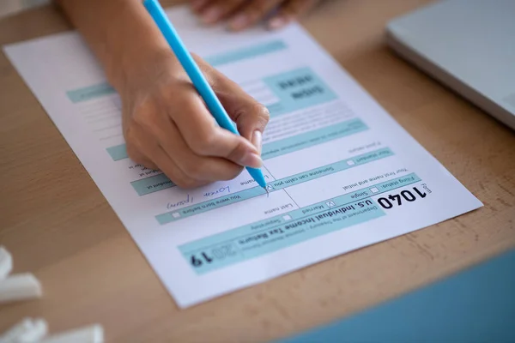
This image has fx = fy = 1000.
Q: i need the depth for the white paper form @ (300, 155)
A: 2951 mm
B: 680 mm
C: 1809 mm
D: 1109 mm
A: B
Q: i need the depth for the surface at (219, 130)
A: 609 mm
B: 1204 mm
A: A
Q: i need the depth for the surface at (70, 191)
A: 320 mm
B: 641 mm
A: B
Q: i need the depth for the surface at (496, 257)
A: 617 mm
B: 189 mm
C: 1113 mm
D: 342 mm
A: A
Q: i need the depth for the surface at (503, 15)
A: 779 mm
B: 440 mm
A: A
